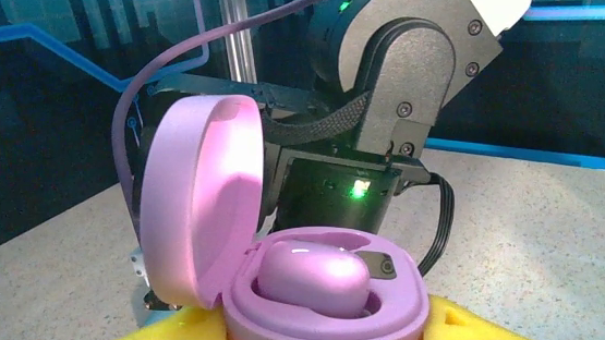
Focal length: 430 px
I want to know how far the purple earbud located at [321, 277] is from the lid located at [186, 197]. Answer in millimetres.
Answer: 25 mm
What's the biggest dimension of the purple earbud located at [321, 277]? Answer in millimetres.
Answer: 19 mm
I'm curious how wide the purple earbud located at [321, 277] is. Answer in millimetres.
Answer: 11 mm
